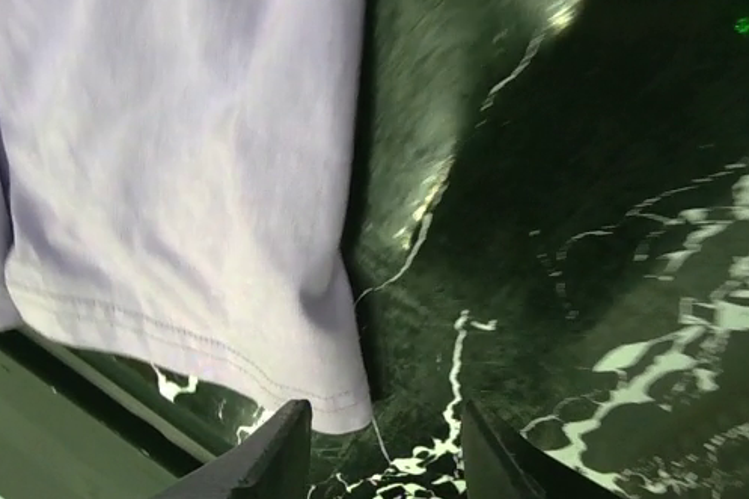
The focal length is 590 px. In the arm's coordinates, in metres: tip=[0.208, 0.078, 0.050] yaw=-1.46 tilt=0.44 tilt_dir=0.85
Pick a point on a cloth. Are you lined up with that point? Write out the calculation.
Cloth: at (128, 137)
Where the gripper would land: (427, 328)
Error right in the picture ~ -0.092 m
Error up in the picture ~ 0.054 m
Picture right, in the arm's axes = (cos(yaw), sin(yaw)) = (cos(-1.46), sin(-1.46)) = (0.111, -0.994)
Picture up, in the arm's axes = (-sin(yaw), cos(yaw)) = (0.994, 0.111)
Move = error right * picture right + error up * picture up = -0.092 * (0.111, -0.994) + 0.054 * (0.994, 0.111) = (0.043, 0.097) m
Target = tip + move = (0.208, 0.078) + (0.043, 0.097) = (0.251, 0.175) m
Length of the move = sqrt(0.043**2 + 0.097**2) = 0.106 m
Lined up (within 0.02 m)? 0.106 >= 0.02, so no
